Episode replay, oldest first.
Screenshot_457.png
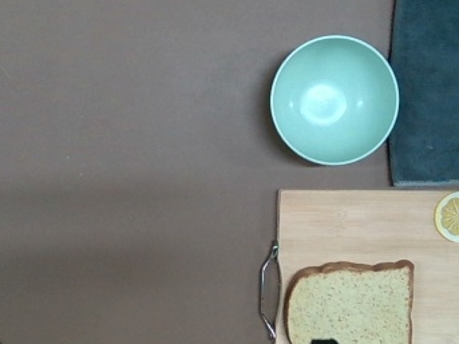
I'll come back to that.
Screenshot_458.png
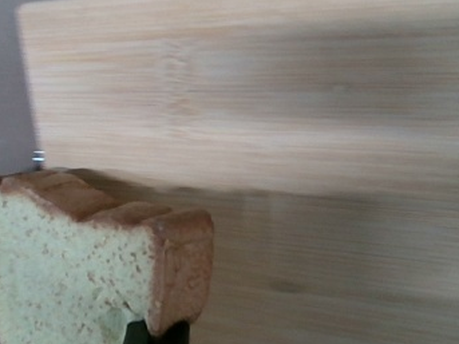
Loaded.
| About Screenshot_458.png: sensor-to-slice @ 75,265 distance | 17 centimeters. |
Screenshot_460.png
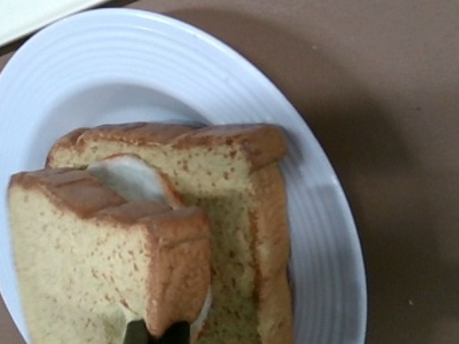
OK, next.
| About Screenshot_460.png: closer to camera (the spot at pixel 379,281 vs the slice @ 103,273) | The slice @ 103,273. |
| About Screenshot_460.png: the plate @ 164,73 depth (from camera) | 20 centimeters. |
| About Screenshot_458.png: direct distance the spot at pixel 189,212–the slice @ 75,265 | 4 centimeters. |
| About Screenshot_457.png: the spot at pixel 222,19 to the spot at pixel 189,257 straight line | 27 centimeters. |
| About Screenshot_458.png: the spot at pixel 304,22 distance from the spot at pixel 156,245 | 8 centimeters. |
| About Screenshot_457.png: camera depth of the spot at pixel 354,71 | 57 centimeters. |
